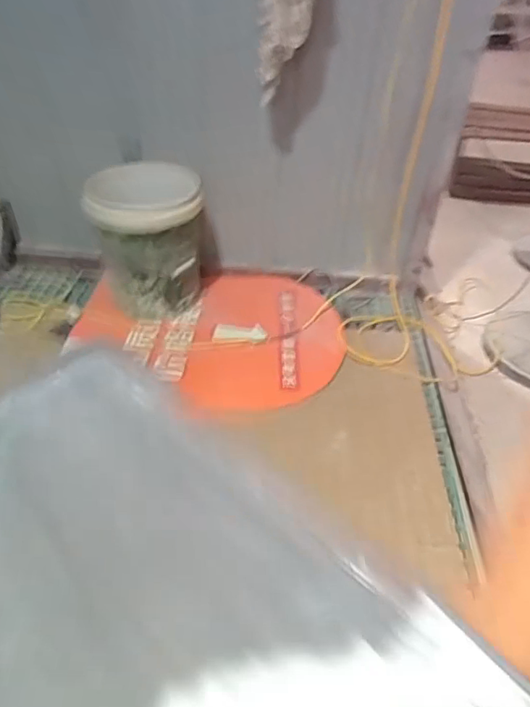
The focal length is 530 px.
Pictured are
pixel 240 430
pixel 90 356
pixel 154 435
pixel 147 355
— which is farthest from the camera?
pixel 147 355

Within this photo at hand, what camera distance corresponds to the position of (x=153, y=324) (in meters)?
1.630

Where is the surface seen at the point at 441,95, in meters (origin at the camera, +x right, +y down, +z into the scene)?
(0.430, -0.631, 1.292)

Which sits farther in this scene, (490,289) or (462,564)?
(490,289)

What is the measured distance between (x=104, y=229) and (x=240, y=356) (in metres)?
0.509

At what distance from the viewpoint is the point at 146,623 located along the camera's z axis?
0.311 m

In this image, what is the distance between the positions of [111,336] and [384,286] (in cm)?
90.5

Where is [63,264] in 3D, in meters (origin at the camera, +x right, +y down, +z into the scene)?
(-0.694, -0.306, 1.824)

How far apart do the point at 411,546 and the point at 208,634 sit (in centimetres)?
88.1

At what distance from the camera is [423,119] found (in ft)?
4.475

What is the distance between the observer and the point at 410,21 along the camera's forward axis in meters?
1.254

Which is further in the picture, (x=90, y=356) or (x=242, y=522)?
(x=90, y=356)

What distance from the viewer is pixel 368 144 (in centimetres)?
174.2

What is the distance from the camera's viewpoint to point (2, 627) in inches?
12.17

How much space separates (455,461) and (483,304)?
0.837m

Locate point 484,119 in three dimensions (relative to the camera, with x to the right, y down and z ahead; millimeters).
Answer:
(1023, -1096, 2473)

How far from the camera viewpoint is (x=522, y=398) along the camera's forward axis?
160.5 centimetres

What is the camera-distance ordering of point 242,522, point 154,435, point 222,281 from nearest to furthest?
point 242,522 → point 154,435 → point 222,281

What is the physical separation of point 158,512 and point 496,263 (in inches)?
86.65

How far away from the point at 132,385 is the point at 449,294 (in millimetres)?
1811

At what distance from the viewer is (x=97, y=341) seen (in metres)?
1.674

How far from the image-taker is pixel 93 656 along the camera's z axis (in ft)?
0.958
